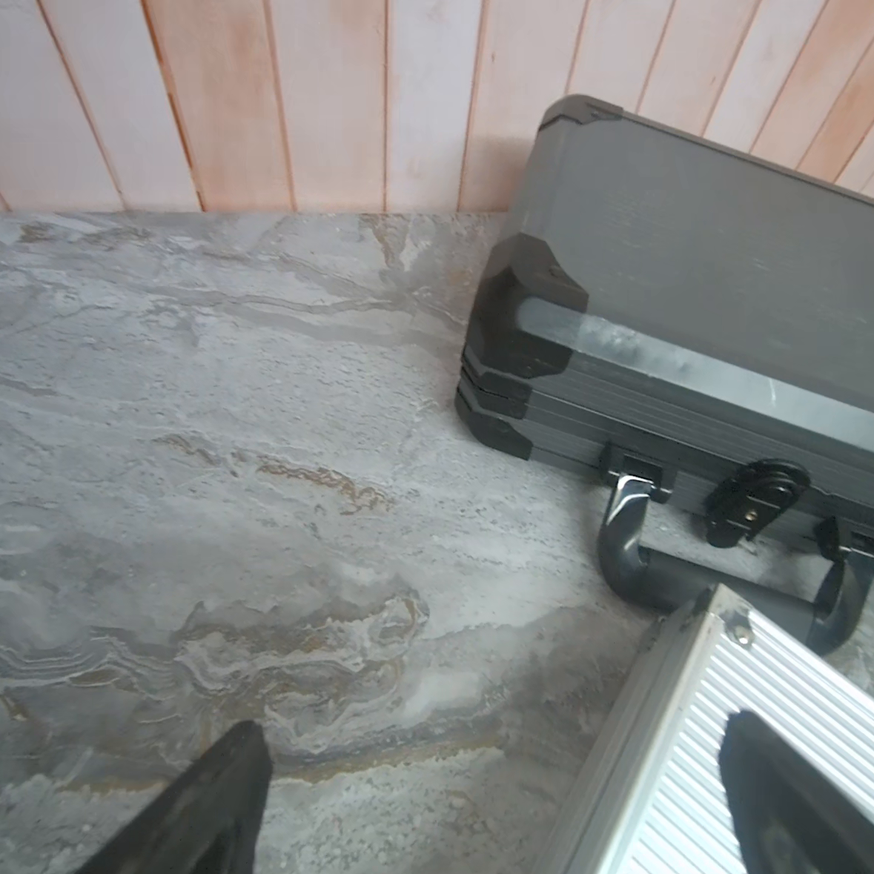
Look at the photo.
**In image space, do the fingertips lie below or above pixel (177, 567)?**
In the image, the fingertips are below pixel (177, 567).

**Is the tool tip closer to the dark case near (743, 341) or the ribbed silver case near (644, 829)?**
Comparing distances from the fingertips to the dark case near (743, 341) and to the ribbed silver case near (644, 829), the shorter one belongs to the ribbed silver case.

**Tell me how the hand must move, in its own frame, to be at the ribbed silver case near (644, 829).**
Using the gripper's own axes, the move from the fingertips to the ribbed silver case near (644, 829) is 4.4 cm to the right, 7.2 cm down and 2.3 cm forward.

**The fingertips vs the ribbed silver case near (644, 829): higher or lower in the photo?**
In the photo, the fingertips appear higher than the ribbed silver case near (644, 829).

